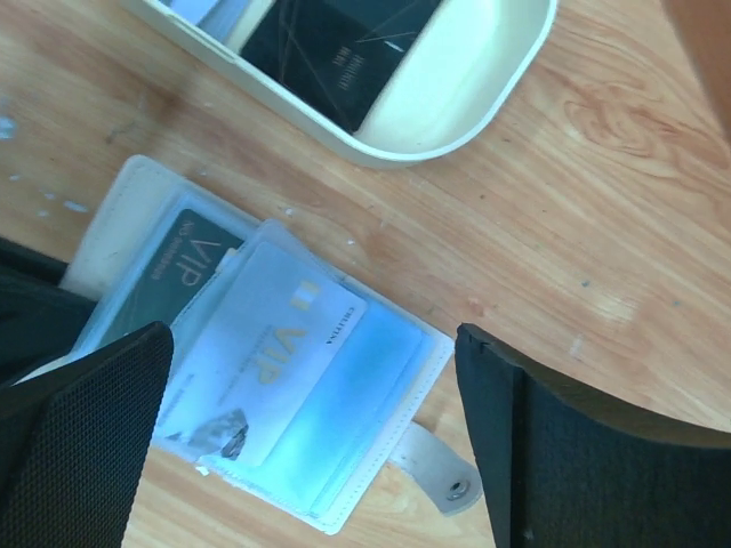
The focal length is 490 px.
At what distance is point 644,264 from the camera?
23.4 centimetres

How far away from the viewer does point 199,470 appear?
0.213 meters

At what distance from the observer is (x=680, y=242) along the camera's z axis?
0.773 ft

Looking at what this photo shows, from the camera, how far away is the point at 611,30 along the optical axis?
22.1cm

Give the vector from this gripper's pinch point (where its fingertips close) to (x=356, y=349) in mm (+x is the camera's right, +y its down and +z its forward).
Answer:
(12, 13, 58)

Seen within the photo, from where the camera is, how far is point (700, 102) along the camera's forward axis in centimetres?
23.0

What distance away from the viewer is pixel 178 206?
17.0cm

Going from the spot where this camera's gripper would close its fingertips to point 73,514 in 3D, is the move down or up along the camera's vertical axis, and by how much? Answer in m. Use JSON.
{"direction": "down", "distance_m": 0.027}

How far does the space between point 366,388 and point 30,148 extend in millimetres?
171

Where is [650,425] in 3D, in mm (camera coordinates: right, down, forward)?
(43, 23, 76)

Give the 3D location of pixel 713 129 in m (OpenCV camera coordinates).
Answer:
(0.158, -0.066, 0.232)

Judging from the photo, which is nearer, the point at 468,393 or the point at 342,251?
the point at 468,393

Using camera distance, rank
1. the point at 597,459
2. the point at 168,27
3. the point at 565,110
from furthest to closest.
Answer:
the point at 565,110
the point at 168,27
the point at 597,459

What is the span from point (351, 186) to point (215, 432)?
0.377ft

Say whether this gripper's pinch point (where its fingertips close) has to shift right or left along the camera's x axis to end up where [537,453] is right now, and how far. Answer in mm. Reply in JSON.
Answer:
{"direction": "right", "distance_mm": 47}

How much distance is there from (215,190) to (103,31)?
0.077m

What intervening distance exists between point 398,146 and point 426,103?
0.022 metres

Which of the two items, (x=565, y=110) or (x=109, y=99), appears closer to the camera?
(x=109, y=99)

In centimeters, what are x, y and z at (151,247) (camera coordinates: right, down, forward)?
(-7.6, -1.0, 17.0)

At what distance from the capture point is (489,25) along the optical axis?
20.7 cm

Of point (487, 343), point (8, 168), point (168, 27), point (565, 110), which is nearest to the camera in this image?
point (487, 343)

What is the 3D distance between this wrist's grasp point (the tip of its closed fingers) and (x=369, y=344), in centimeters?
6.2

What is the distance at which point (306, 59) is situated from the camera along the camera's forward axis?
193mm

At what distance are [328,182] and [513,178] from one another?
3.22 inches

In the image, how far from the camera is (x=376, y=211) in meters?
0.213

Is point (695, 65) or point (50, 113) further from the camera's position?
point (695, 65)

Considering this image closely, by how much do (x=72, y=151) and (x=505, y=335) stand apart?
202 millimetres
